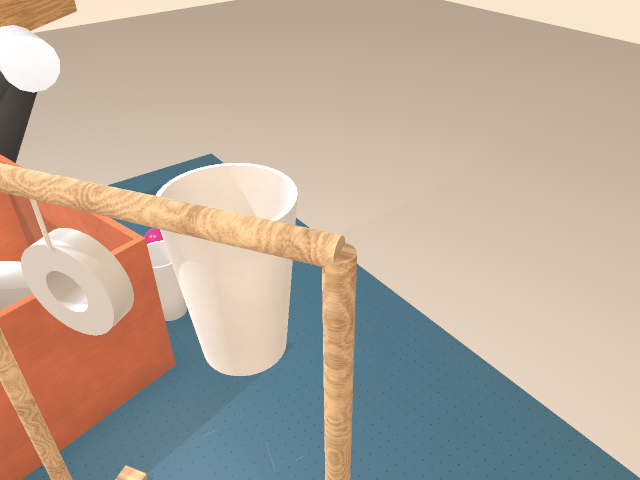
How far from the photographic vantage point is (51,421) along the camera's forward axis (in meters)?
0.65

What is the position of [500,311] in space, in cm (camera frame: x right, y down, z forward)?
(58.4, 23.1, 178.4)

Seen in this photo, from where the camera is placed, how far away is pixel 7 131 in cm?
92.3

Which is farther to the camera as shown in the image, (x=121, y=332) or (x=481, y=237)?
(x=481, y=237)

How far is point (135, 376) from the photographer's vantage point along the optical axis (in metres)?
0.73

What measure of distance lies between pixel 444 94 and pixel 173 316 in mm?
2893

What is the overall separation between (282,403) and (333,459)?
0.42 meters

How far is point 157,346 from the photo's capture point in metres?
0.74

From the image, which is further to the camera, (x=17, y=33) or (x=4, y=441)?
(x=17, y=33)

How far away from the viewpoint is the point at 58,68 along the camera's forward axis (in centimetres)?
91.6

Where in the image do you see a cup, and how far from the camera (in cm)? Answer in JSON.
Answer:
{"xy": [232, 277], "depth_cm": 28.8}

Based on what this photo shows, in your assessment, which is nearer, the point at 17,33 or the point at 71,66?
the point at 17,33

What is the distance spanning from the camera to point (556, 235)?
213.0 centimetres

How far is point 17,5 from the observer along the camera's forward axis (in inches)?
180.45

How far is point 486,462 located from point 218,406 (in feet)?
1.12

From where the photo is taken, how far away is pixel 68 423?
26.38 inches

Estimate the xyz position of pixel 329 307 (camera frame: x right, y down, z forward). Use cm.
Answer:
(0.4, 3.1, 25.3)

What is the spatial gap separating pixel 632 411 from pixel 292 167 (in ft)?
5.59
